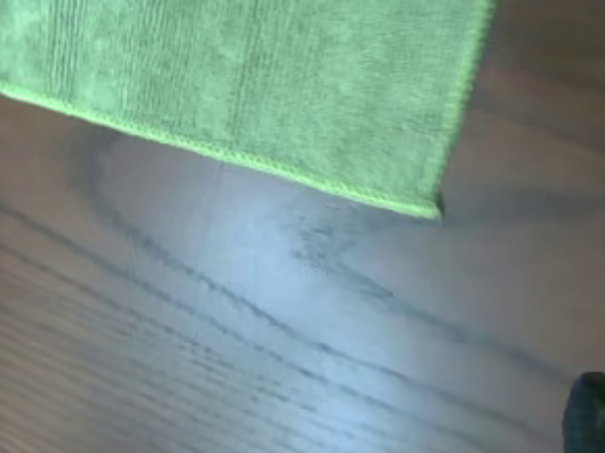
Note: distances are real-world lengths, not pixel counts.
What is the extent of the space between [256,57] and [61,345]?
0.14m

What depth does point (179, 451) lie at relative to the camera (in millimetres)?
258

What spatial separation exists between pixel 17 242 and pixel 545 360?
195 mm

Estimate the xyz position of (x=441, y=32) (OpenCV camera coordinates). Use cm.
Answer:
(3.8, -5.4, 18.7)

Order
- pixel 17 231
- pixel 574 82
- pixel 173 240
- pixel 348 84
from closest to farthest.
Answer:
pixel 574 82
pixel 348 84
pixel 173 240
pixel 17 231

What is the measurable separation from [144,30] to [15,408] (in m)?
0.17

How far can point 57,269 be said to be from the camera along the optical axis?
25.8 cm

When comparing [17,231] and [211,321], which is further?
[17,231]

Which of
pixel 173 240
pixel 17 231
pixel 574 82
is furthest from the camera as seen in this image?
pixel 17 231

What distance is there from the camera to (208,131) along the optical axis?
0.22 meters

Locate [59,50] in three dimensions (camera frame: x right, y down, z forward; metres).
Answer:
(-0.087, -0.063, 0.232)

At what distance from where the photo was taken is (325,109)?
0.20m

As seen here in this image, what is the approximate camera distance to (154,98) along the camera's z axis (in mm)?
223

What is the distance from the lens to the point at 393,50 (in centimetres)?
19.2

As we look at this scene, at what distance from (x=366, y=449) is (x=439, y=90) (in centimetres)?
11.9

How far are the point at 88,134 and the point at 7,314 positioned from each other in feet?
0.30

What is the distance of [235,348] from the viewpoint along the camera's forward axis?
9.32 inches

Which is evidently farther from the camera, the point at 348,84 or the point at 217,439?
the point at 217,439

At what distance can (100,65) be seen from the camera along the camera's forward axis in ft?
0.74

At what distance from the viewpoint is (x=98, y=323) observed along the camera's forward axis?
0.842 feet

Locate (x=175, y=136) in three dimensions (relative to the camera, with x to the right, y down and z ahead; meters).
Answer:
(-0.043, -0.031, 0.224)

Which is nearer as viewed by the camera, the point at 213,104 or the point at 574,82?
the point at 574,82

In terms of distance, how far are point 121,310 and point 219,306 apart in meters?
0.04
